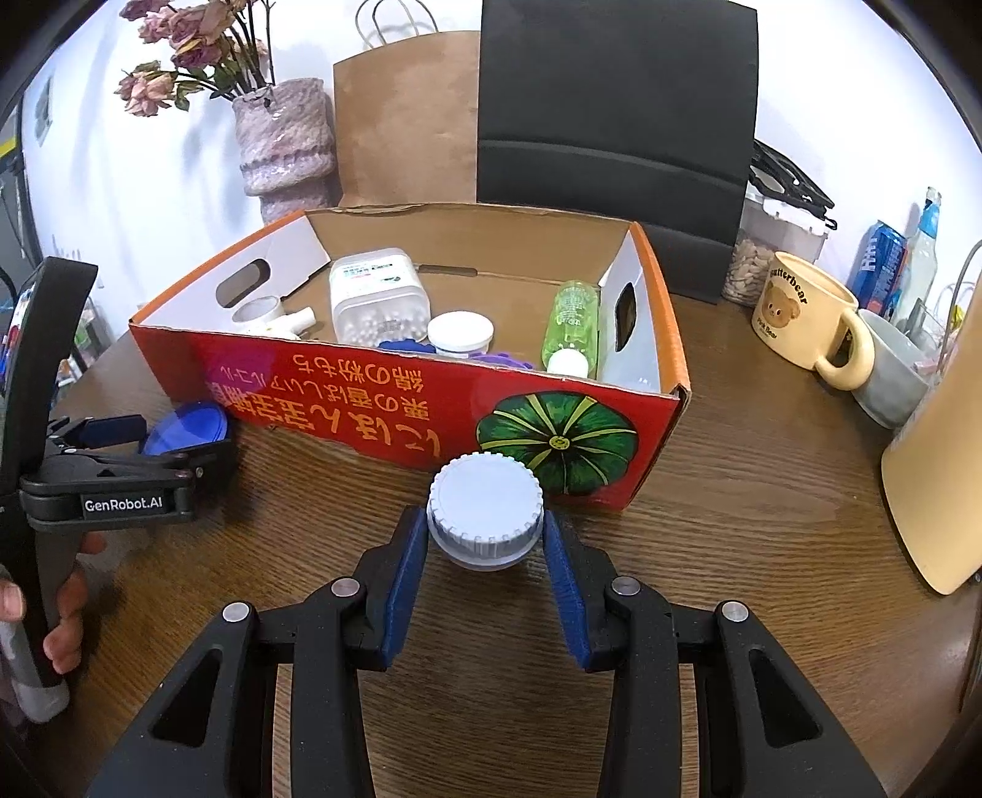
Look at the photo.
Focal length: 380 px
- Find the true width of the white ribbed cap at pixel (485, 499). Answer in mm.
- Side to side, the width of the white ribbed cap at pixel (485, 499) is about 36 millimetres.
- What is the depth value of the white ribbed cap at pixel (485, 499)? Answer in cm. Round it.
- The white ribbed cap at pixel (485, 499) lies at roughly 12 centimetres from the camera.
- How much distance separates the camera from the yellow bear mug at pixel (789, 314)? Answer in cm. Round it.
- The estimated depth of the yellow bear mug at pixel (789, 314) from the camera is 23 centimetres.
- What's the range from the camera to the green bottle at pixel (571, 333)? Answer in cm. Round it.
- The distance between the lens and the green bottle at pixel (571, 333) is 20 centimetres.
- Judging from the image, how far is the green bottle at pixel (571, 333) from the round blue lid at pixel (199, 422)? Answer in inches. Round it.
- The distance from the green bottle at pixel (571, 333) to the round blue lid at pixel (199, 422) is 9 inches.
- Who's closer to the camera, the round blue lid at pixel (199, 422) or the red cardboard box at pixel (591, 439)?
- Depth-wise, of the round blue lid at pixel (199, 422) and the red cardboard box at pixel (591, 439), the nearer is the red cardboard box.
